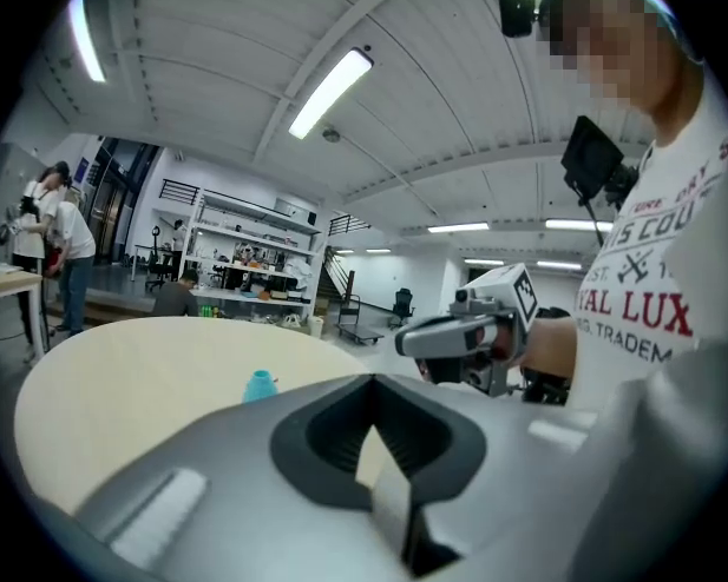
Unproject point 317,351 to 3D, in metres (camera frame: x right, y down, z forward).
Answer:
(-0.189, 0.250, 0.701)

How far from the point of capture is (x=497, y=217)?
292.5 cm

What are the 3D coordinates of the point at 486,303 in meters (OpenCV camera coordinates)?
(0.138, 0.014, 0.176)

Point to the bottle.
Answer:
(260,387)

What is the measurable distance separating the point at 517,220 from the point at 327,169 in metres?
3.794

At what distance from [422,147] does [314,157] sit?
1621mm

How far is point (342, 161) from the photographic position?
2.393 metres

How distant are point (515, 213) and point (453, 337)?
13.076 ft

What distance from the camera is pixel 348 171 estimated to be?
103.61 inches

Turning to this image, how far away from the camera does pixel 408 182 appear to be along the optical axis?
235.9 cm

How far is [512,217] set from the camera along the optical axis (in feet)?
8.944

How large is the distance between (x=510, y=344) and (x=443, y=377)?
0.089 metres

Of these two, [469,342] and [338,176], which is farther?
[338,176]

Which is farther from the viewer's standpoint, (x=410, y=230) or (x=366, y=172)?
(x=410, y=230)

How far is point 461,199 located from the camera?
274.0cm

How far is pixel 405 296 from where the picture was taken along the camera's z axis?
5090 mm

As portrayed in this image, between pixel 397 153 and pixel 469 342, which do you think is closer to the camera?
pixel 469 342

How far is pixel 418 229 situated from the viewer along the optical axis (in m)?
4.499
